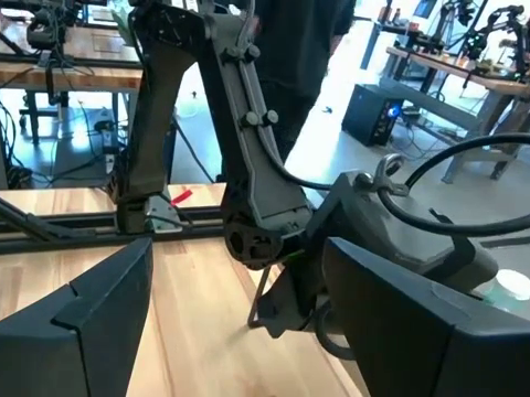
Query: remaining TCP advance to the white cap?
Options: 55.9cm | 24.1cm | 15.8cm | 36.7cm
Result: 15.8cm
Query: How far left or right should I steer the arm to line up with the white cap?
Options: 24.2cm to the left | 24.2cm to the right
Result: 24.2cm to the right
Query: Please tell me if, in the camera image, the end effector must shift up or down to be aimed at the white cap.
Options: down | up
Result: down
